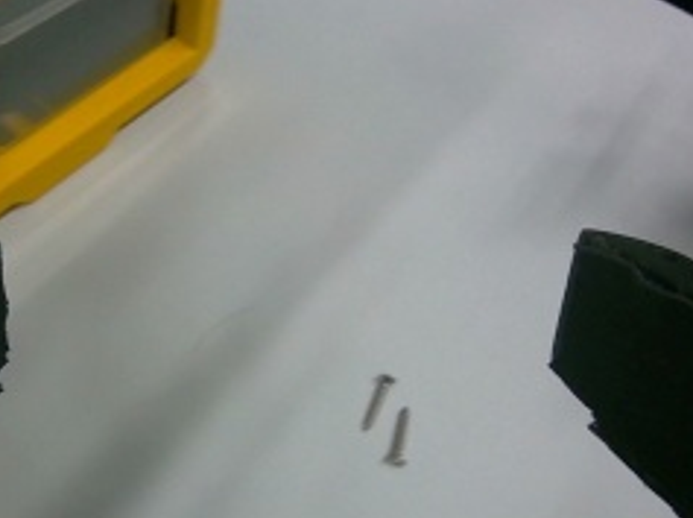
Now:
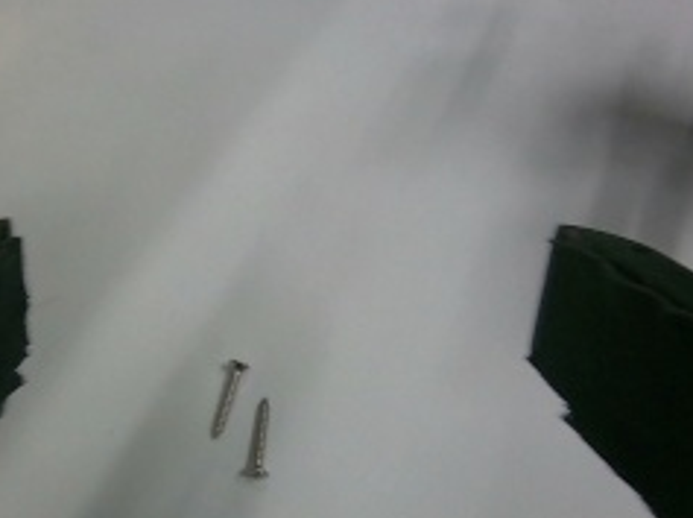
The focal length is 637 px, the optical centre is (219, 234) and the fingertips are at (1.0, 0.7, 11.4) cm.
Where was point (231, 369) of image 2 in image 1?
[380, 381]
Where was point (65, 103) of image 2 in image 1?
[263, 162]
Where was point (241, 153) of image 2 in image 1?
[394, 216]
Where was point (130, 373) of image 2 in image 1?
[303, 373]
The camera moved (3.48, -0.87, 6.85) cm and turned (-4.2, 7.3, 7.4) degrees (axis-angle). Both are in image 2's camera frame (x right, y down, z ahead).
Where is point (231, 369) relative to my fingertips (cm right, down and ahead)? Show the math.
In image 1: (380, 381)
Lens distortion: small
With the camera's turn undone = (380, 381) rotated by (4.2, -7.3, -7.4) degrees = (308, 314)
Disparity in x = 308 - 231 = 77 px
Pixels from centre = 308 - 219 = 89 px
Depth = (focal length * move right - pixels from centre * move ahead) / disparity = (637 * 3.48 - 89 * 6.85) / 77 = (2216.76 - 609.65) / 77 = 1607.11 / 77 = 20.9 cm
Right of the camera = (x - centre x) * depth / focal length = (231 - 219) * 20.9 / 637 = 0.4 cm
Down from the camera = (y - centre y) * depth / focal length = (369 - 234) * 20.9 / 637 = 4.4 cm
Offset = (right, down, depth) - fingertips = (0.4, 4.4, 20.9) - (1.0, 0.7, 11.4) = (-0.6, 3.7, 9.5) cm
Is that point where the fingertips would close? no
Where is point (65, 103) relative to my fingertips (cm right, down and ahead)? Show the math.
In image 1: (263, 162)
Lens distortion: small
With the camera's turn undone = (263, 162) rotated by (4.2, -7.3, -7.4) degrees = (169, 114)
Disparity in x = 169 - 65 = 104 px
Pixels from centre = 169 - 219 = -50 px
Depth = (focal length * move right - pixels from centre * move ahead) / disparity = (637 * 3.48 - (-50) * 6.85) / 104 = (2216.76 - (-342.5)) / 104 = 2559.26 / 104 = 24.6 cm
Right of the camera = (x - centre x) * depth / focal length = (65 - 219) * 24.6 / 637 = -5.9 cm
Down from the camera = (y - centre y) * depth / focal length = (103 - 234) * 24.6 / 637 = -5.1 cm
Offset = (right, down, depth) - fingertips = (-5.9, -5.1, 24.6) - (1.0, 0.7, 11.4) = (-6.9, -5.8, 13.2) cm
Is that point where the fingertips would close? no
